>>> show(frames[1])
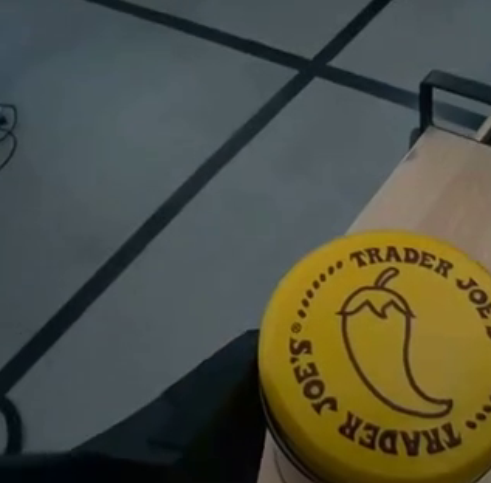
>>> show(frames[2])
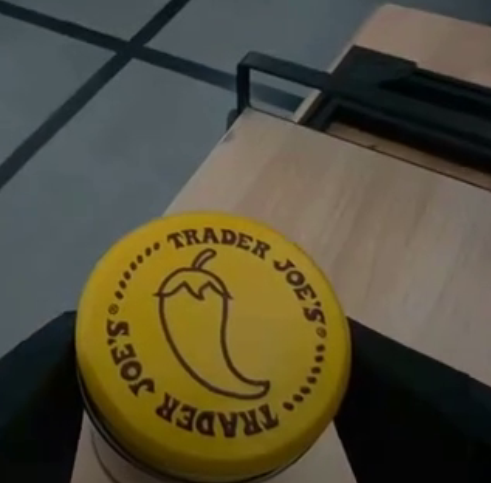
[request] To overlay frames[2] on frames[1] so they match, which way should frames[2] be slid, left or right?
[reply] right
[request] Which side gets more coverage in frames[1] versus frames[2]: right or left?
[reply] left
